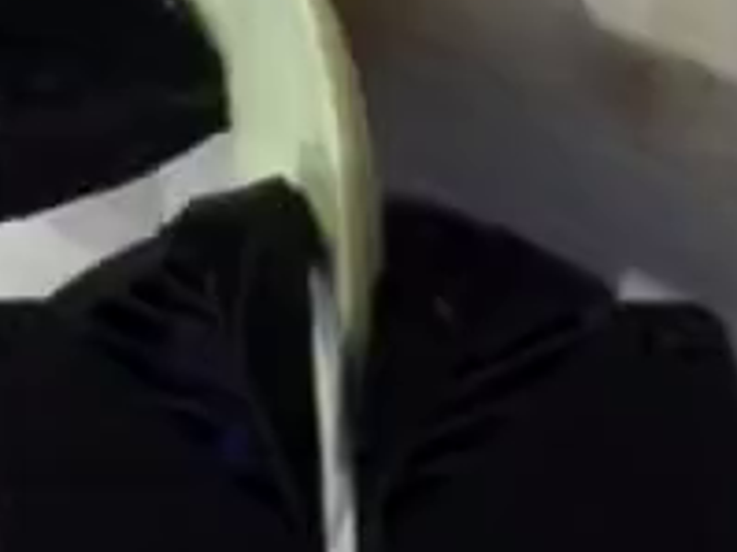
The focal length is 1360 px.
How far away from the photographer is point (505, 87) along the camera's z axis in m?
0.217

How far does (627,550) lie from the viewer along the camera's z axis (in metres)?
0.125

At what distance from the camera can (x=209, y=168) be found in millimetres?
270

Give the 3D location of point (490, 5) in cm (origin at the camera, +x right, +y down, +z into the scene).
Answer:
(1.9, -4.3, 21.0)

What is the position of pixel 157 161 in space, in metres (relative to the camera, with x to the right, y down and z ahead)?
(-0.037, -0.020, 0.236)

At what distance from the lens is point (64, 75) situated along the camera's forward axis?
0.741 ft

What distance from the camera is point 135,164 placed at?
233mm

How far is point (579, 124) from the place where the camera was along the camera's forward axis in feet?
0.692

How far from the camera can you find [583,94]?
20.7 cm

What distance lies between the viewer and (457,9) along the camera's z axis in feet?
0.706
